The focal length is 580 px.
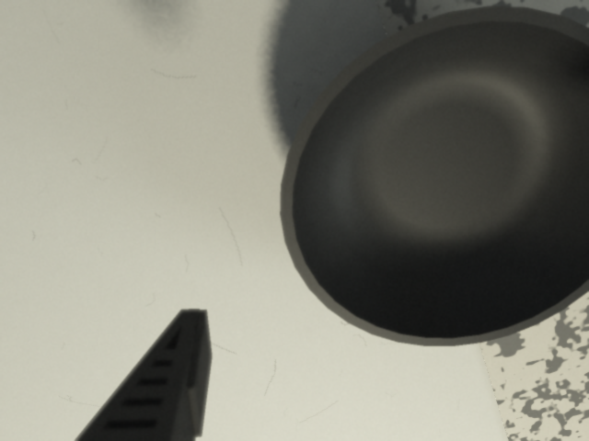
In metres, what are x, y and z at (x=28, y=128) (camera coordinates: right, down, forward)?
(-0.071, -0.025, 0.155)

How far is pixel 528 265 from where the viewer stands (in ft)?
0.542

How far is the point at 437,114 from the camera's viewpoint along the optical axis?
0.498ft

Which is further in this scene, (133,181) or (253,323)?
(253,323)

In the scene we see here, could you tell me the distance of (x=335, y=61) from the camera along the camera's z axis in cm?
14.9

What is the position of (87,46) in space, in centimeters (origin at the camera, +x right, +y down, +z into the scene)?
(-5.2, -4.4, 14.5)

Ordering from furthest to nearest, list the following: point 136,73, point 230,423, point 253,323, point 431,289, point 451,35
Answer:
1. point 230,423
2. point 253,323
3. point 431,289
4. point 136,73
5. point 451,35

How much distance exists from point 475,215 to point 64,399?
0.153 metres

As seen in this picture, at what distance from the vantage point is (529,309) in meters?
0.162

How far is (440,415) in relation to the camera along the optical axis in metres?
0.214

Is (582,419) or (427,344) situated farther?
(582,419)

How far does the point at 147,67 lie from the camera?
5.84 inches

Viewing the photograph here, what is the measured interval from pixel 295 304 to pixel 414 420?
0.231 ft

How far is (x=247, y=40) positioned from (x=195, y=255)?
6.7cm

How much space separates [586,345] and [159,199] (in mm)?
151

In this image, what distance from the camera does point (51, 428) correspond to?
0.694ft

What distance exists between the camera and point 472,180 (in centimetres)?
16.1

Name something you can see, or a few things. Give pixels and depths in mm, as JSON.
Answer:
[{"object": "bowl", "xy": [447, 179], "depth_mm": 161}]
